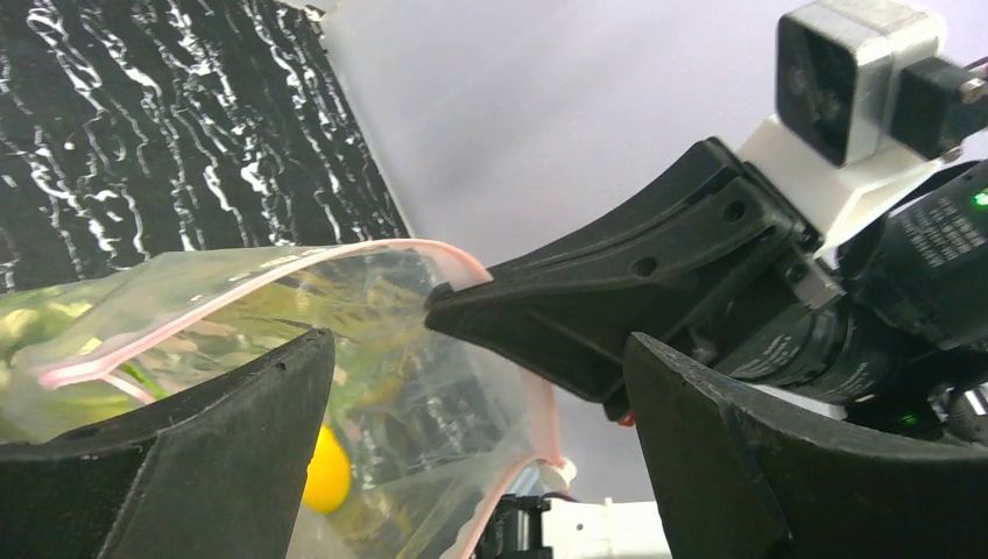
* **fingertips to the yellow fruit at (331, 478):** 7.6 in
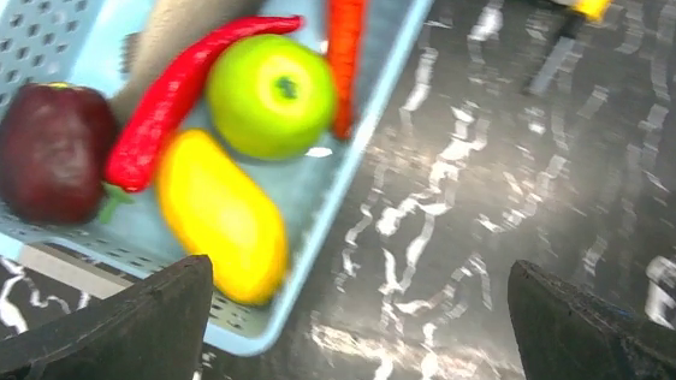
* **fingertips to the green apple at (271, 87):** 7.0 in
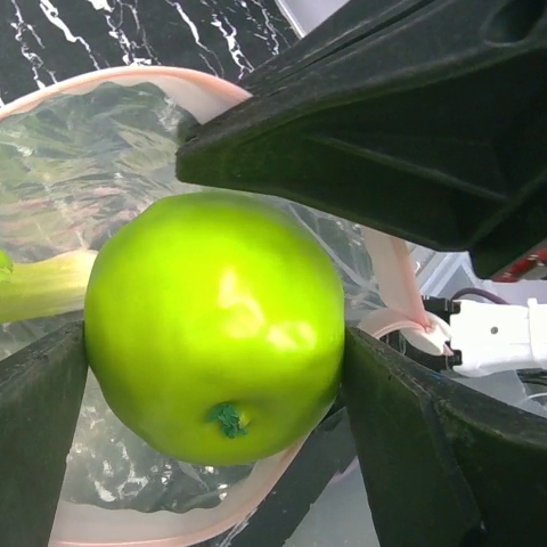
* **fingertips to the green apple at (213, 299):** 1.4 in
